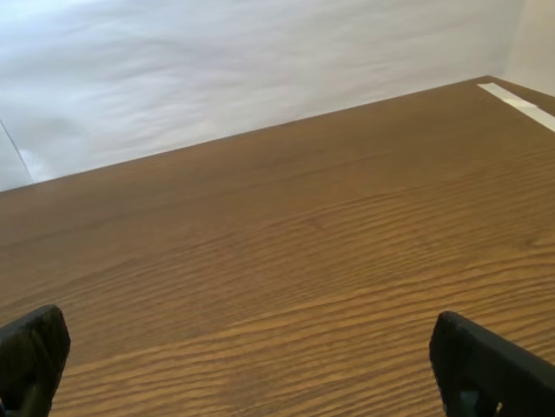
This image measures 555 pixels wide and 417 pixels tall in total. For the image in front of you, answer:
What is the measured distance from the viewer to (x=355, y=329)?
295 millimetres

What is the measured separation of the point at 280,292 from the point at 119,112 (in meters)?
0.39

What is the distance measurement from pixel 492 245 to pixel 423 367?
0.15 metres

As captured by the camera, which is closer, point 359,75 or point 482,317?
point 482,317

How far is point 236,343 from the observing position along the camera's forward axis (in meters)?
0.29

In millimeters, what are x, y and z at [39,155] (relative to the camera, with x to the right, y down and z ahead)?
(-366, -81, 556)

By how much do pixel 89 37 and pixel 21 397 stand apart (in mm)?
533

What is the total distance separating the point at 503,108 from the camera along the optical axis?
1.880ft

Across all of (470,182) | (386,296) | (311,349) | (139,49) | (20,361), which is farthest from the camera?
(139,49)

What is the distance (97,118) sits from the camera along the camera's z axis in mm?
551

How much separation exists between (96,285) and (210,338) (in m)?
0.14

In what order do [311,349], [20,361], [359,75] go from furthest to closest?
[359,75] → [311,349] → [20,361]

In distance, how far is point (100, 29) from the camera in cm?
49.2

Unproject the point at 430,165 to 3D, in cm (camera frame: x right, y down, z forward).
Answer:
(18.3, -5.2, 47.3)

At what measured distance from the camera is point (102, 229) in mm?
445

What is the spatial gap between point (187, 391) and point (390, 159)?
364mm

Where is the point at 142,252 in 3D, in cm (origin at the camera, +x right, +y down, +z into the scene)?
(-14.5, 4.8, 39.9)

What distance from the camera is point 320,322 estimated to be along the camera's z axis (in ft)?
0.99

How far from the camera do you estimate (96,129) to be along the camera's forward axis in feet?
1.83

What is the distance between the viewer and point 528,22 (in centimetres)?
66.0

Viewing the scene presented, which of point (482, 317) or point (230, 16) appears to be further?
point (230, 16)

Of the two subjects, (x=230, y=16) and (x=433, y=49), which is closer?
(x=230, y=16)

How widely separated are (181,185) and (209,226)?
112 millimetres
